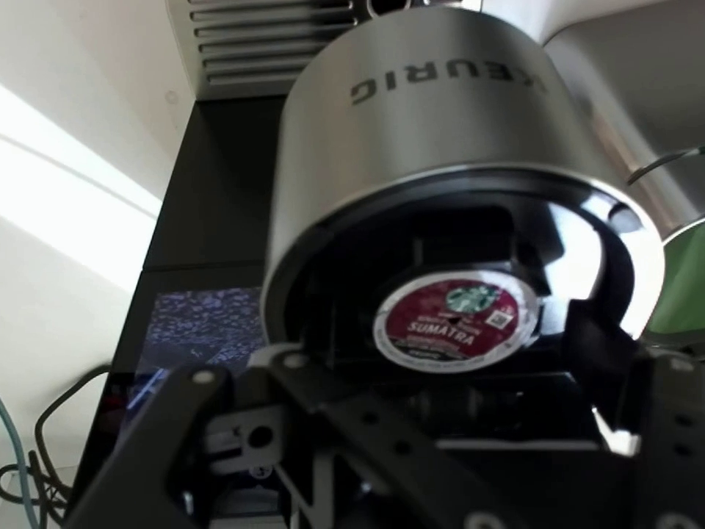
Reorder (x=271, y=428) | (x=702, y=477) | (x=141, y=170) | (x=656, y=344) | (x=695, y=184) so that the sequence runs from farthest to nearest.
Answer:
(x=141, y=170) → (x=656, y=344) → (x=695, y=184) → (x=271, y=428) → (x=702, y=477)

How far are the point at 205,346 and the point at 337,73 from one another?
133 millimetres

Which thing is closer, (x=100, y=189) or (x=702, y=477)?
(x=702, y=477)

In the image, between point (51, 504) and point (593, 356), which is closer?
point (593, 356)

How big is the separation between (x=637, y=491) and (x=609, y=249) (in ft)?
0.29

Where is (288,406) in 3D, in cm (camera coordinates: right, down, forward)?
(-1.3, 2.8, 10.8)

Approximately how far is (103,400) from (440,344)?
144mm

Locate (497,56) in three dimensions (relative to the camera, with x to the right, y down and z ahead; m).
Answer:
(0.043, -0.062, 0.160)

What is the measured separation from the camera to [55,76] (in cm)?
40.6

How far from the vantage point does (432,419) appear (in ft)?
0.64

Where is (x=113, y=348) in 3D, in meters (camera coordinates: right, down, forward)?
(-0.293, 0.103, 0.658)

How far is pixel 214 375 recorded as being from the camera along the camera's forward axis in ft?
0.38

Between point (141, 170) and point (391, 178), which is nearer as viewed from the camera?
point (391, 178)

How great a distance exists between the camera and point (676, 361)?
12.5 centimetres

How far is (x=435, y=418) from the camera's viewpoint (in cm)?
19.5

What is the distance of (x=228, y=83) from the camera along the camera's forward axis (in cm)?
37.6

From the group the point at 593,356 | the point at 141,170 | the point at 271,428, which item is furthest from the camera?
the point at 141,170

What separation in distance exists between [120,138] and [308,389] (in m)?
0.41

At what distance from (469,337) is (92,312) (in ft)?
1.80

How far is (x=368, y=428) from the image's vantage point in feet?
0.30

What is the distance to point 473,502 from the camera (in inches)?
2.84

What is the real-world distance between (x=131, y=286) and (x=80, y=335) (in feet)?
0.39

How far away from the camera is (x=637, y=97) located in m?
0.32
